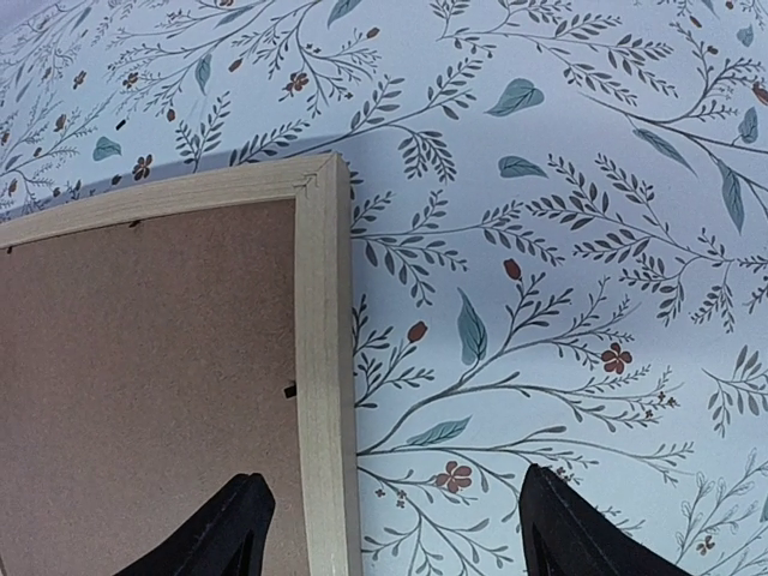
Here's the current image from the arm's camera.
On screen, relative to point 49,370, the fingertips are lower.
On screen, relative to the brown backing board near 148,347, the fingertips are lower.
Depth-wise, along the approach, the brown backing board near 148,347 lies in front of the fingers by 3 in.
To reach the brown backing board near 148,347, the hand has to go left.
